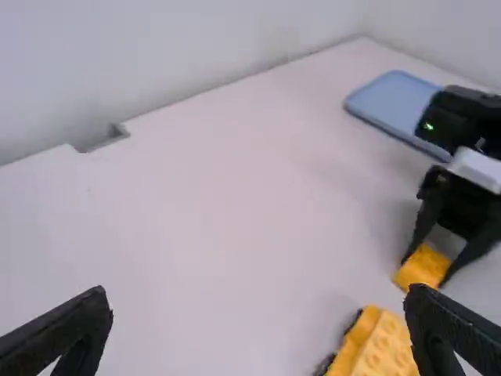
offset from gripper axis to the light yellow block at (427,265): 6.5 in right, then 4.8 in down
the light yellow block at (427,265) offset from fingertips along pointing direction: 6.4 in
